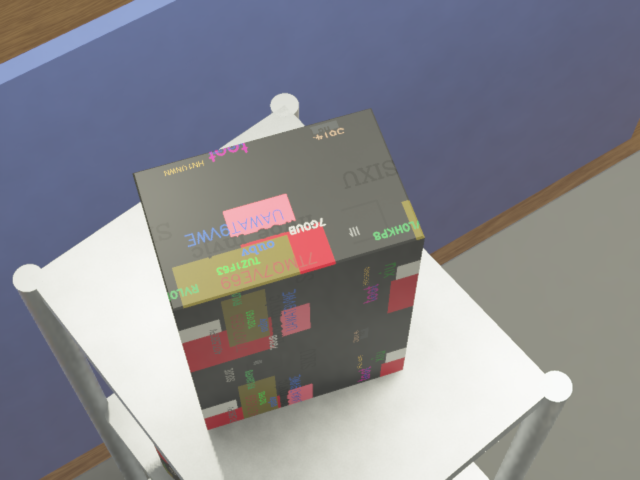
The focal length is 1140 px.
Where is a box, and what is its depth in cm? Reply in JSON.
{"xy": [286, 264], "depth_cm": 45.4}
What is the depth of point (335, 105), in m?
1.37
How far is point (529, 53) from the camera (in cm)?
154.9
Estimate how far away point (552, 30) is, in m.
1.53
